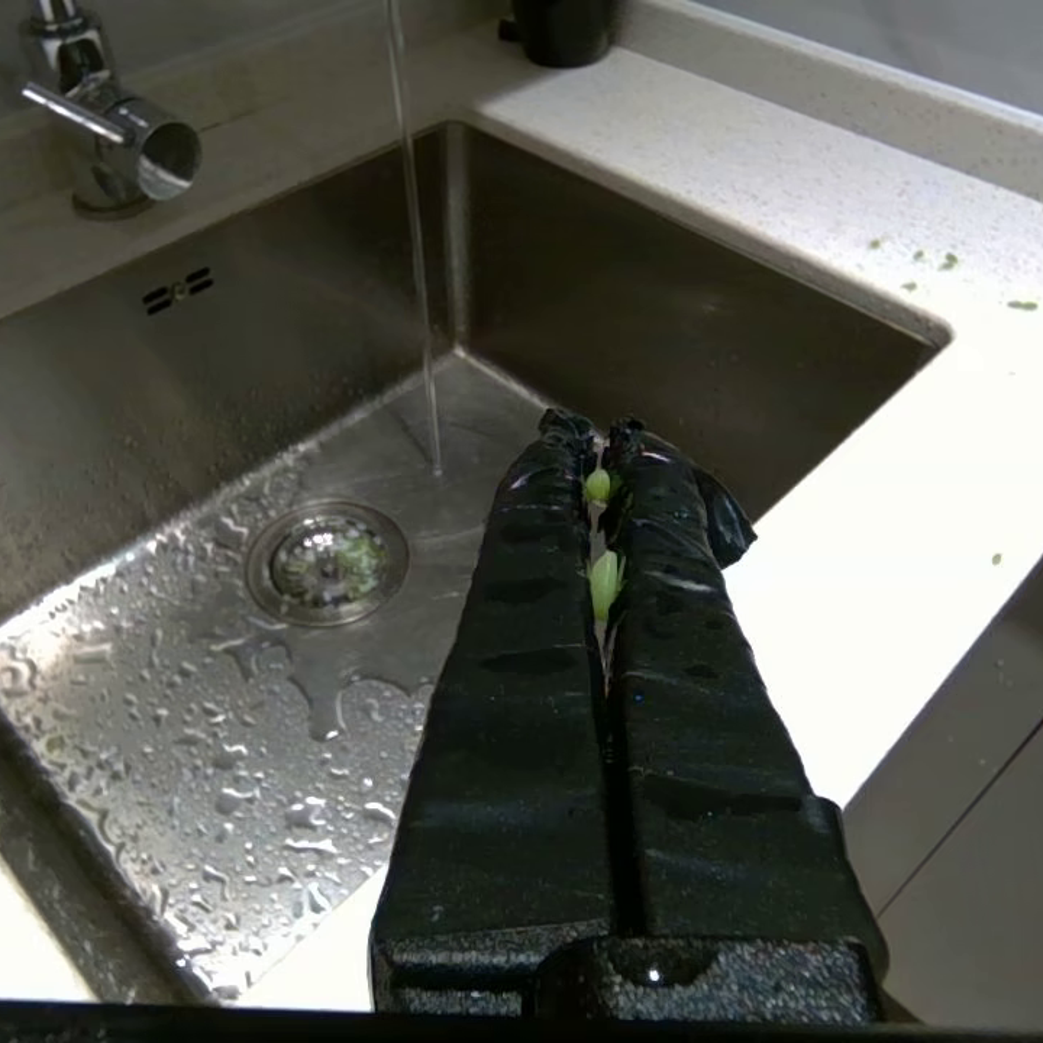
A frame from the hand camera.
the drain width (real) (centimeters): 11.3
